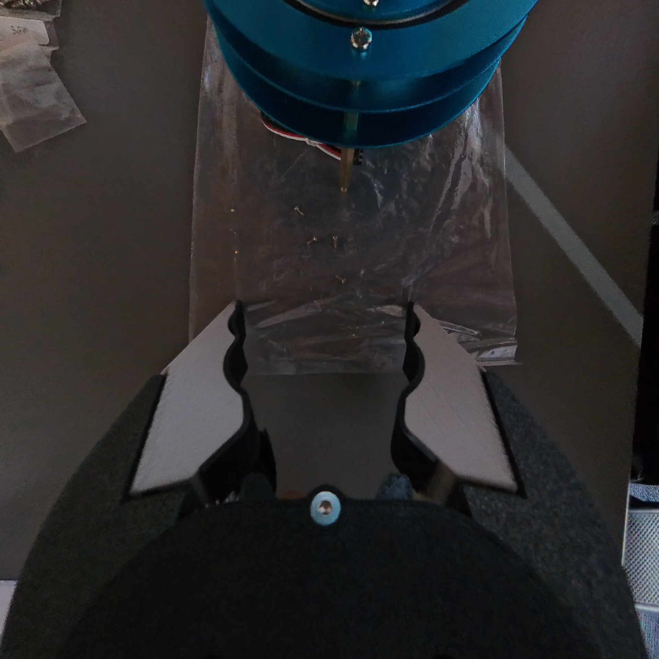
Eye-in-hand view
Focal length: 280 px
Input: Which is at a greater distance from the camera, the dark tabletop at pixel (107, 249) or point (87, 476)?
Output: I think the dark tabletop at pixel (107, 249).
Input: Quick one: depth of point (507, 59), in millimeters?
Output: I'd estimate 164mm.
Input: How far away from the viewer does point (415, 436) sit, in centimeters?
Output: I'd estimate 6.9cm.
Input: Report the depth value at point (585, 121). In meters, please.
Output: It's about 0.163m away.
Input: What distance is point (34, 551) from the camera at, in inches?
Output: Its depth is about 1.9in.
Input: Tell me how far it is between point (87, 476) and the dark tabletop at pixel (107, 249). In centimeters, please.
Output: About 13.7cm, straight-line.
